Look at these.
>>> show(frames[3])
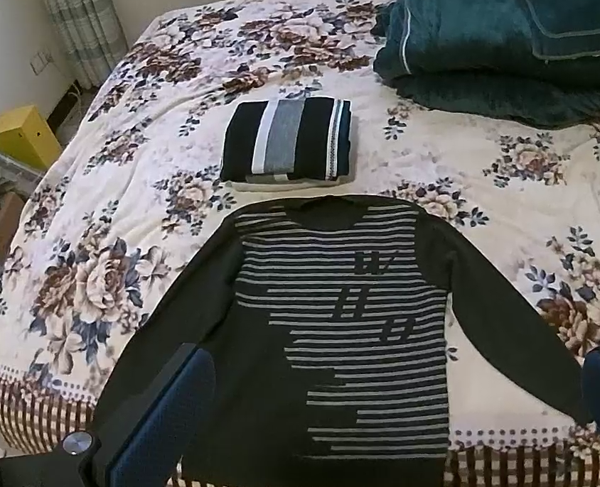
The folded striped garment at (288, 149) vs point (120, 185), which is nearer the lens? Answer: the folded striped garment at (288, 149)
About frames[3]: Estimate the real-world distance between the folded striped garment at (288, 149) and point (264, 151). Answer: 4.6 centimetres
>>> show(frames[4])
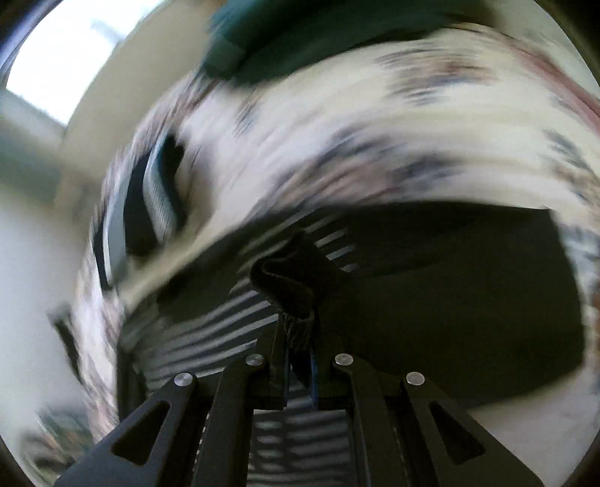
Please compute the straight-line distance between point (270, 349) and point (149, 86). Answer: 116.0 centimetres
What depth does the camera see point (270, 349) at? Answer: 8.2 centimetres
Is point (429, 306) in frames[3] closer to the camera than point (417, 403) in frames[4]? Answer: no
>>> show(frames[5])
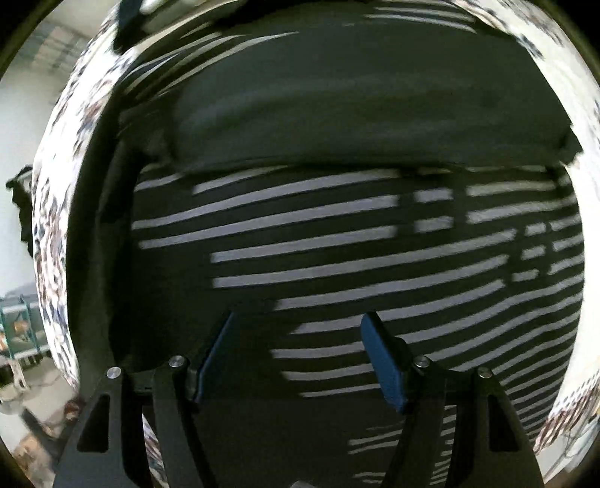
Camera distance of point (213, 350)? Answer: 8.2 centimetres
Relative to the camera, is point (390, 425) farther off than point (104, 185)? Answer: no
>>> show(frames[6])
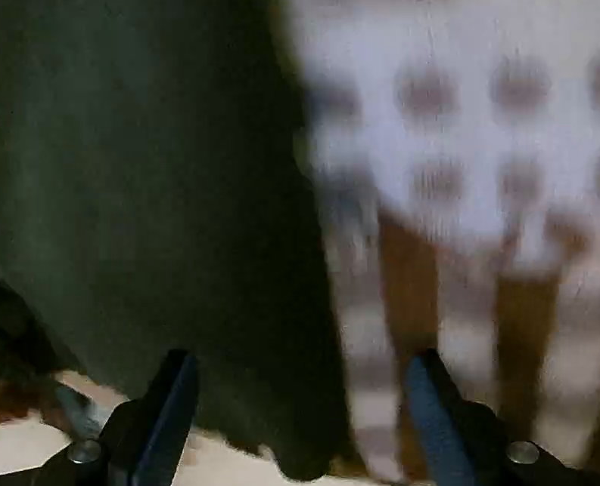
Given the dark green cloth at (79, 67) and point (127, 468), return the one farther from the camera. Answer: the dark green cloth at (79, 67)
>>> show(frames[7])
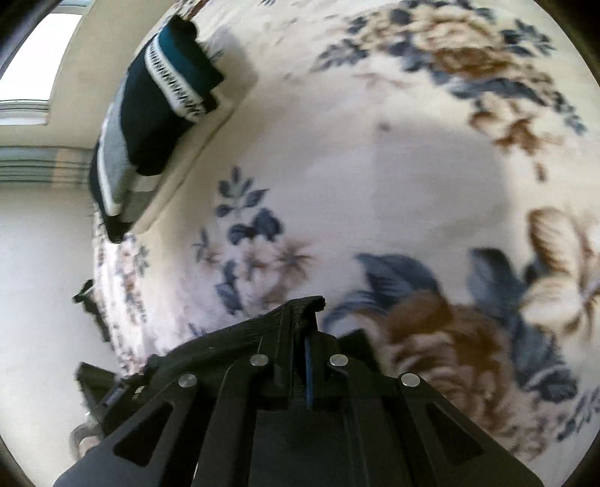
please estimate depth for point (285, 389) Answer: 6.9 centimetres
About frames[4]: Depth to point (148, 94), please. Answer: 69.1 centimetres
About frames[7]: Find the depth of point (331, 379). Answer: 7.6 centimetres
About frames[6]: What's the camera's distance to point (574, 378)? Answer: 10.1 centimetres
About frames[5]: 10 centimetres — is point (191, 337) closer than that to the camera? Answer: no
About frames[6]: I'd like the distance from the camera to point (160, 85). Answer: 10.3 centimetres
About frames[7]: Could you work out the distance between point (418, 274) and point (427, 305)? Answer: 1.9 centimetres
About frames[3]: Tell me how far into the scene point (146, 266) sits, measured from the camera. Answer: 77.1 centimetres
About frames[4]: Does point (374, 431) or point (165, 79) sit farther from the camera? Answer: point (165, 79)
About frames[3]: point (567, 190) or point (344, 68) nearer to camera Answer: point (567, 190)
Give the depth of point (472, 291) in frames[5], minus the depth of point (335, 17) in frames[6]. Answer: 4.1 centimetres
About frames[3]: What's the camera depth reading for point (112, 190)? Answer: 91.0 centimetres
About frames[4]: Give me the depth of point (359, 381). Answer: 6.0 centimetres
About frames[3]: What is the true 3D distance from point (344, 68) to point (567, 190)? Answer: 60.0 centimetres
